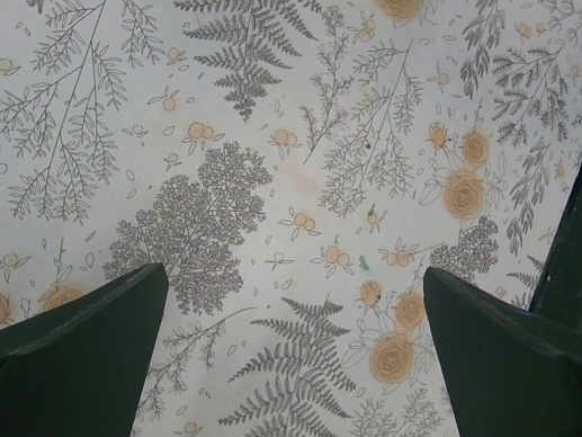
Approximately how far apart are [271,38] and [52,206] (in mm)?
185

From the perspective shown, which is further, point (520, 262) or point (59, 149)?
point (520, 262)

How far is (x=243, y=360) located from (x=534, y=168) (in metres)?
0.302

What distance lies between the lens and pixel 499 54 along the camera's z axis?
0.378 m

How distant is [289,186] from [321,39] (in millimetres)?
112

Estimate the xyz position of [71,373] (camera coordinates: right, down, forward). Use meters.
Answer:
(-0.045, 0.032, 0.090)

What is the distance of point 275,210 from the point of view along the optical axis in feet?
1.041

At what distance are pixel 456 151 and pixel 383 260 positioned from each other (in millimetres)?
112

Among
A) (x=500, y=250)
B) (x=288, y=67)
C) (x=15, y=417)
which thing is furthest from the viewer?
(x=500, y=250)

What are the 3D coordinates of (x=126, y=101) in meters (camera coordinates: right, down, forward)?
(-0.106, -0.075, 0.286)

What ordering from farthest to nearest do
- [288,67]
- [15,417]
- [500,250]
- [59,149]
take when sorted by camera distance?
[500,250], [288,67], [59,149], [15,417]

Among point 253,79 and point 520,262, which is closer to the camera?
point 253,79

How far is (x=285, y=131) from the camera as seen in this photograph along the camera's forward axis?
319 mm

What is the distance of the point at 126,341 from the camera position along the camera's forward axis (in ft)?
0.388

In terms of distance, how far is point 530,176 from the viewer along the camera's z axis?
390mm

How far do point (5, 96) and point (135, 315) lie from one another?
0.215m

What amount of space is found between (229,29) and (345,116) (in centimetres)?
10.3

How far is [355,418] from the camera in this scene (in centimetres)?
33.8

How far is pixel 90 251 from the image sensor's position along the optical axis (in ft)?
0.920

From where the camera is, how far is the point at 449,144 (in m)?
0.363

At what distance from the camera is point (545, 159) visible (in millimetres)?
395

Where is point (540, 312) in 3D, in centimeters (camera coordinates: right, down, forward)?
(22.9, 8.6, 39.8)

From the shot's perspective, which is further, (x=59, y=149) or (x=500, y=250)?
(x=500, y=250)
